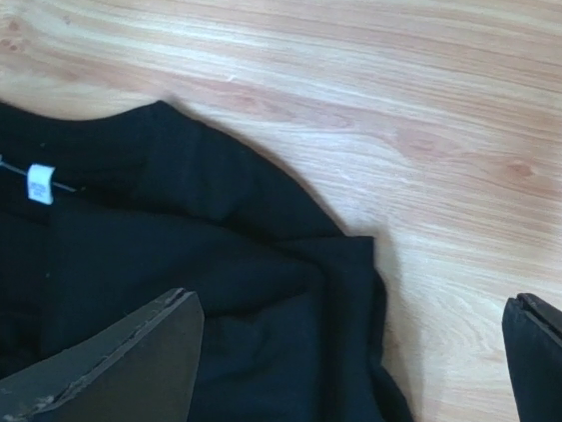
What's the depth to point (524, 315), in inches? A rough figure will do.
Looks like 5 in.

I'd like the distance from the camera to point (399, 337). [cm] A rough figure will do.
Looks like 32 cm.

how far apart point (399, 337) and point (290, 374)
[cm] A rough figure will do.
Somewhere around 6 cm.

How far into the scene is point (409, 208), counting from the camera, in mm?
302 mm, roughly.

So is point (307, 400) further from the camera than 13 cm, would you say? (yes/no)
Yes.

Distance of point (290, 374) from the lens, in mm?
Close to 299 mm.

